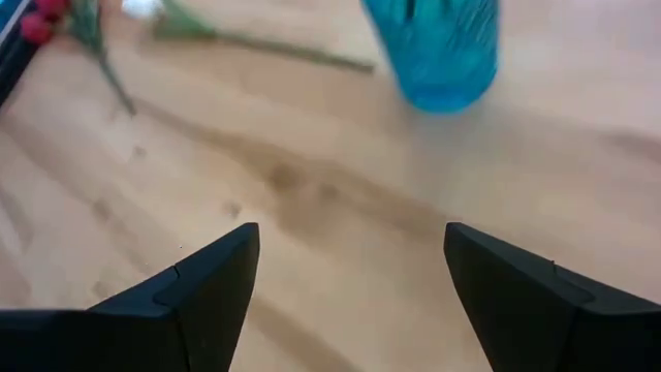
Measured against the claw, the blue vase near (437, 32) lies right.
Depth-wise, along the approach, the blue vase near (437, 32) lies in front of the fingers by 0.075 m.
